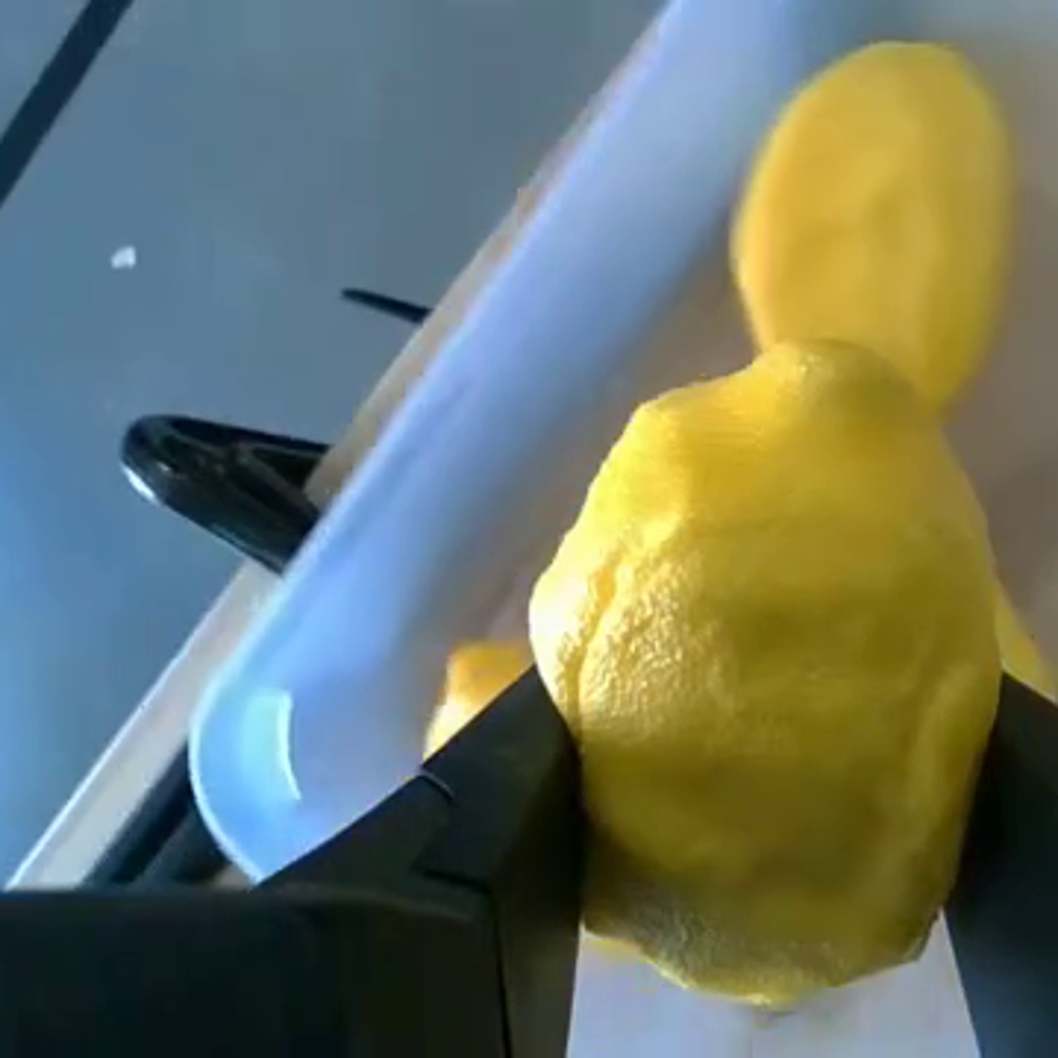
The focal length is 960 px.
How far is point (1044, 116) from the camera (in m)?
0.18
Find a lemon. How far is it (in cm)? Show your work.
Location: (771, 706)
Endpoints: (566, 716), (995, 631)
Span in the image = √((995 - 566)² + (716 - 631)²) = 437 px
Actual span ≈ 3.8 cm
Distance from the camera = focal length · actual span / span in the image = 960 · 3.8 / 437 = 8.3 cm
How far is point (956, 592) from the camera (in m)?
0.08
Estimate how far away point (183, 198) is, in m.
1.27
